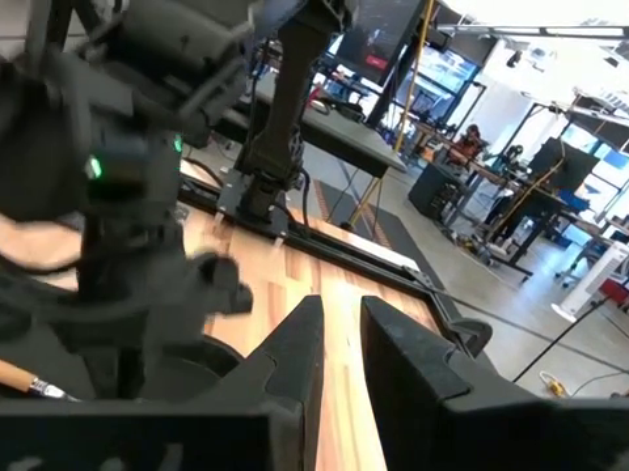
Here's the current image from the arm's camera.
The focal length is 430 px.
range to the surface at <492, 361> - 107 in
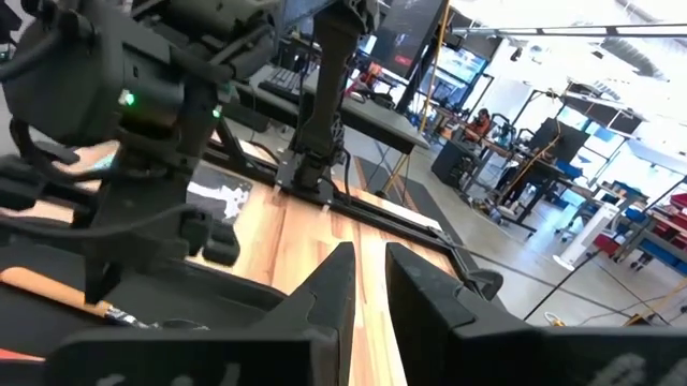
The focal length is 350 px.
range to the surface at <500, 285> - 29 in
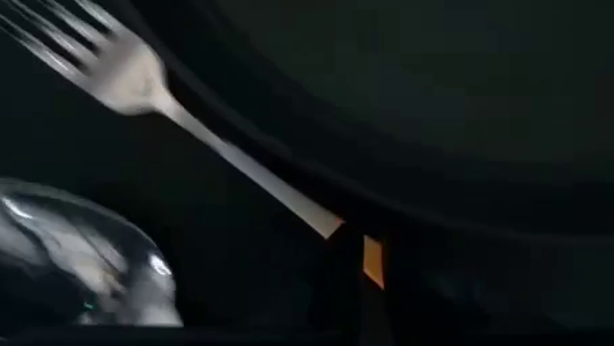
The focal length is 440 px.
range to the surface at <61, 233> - 5 in
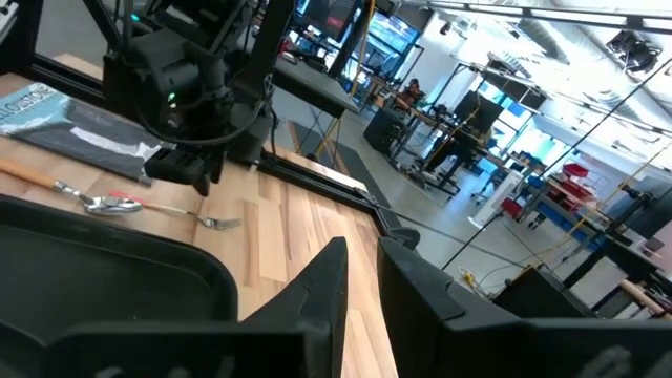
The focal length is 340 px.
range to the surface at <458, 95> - 211 in
